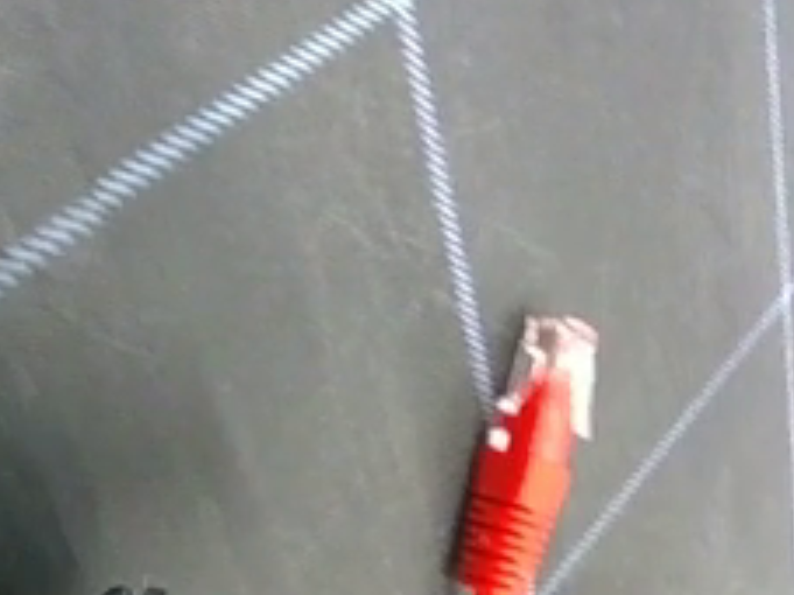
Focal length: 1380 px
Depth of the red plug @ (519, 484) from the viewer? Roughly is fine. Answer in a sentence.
Measured from the camera, the red plug @ (519, 484) is 21 centimetres away.
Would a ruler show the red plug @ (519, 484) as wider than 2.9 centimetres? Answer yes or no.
No
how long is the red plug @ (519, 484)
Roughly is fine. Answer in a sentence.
Based on the photo, the length of the red plug @ (519, 484) is estimated at 4 centimetres.
